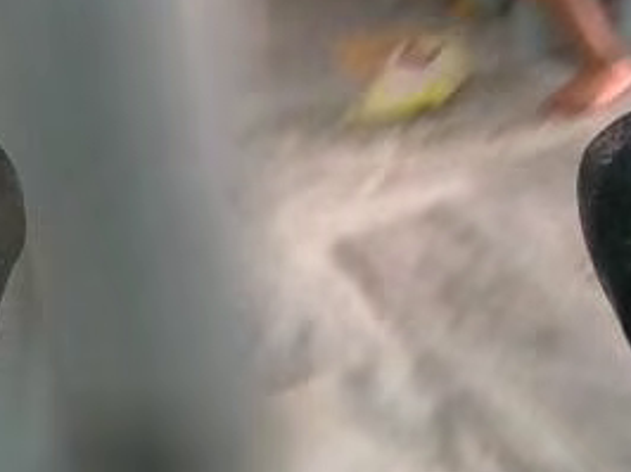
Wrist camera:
distance camera the point at (385, 340)
Give it in cm. No need to be exact. Leave out the unit.

128

Using depth, how far is the point at (459, 390) from the point at (617, 150)? Give it in cm. No need to be exact. Leave out the unit.

114

How big is the depth gap between the point at (366, 409) and the point at (617, 150)? Give it in cm. No need to be exact. Leave out the unit.

109

Which is nearest the camera out of the point at (330, 397) and the point at (10, 190)?

point at (10, 190)

Estimate depth: the point at (558, 425). Give it in cm. No need to be exact. Leave out the unit.

116

what depth is the point at (459, 390) at
Give it in cm. No need to be exact. Leave out the unit.

121

So how far is the point at (366, 409) from the point at (385, 340)? Give it in cm. No need to be exact. Leave out the unit.

12

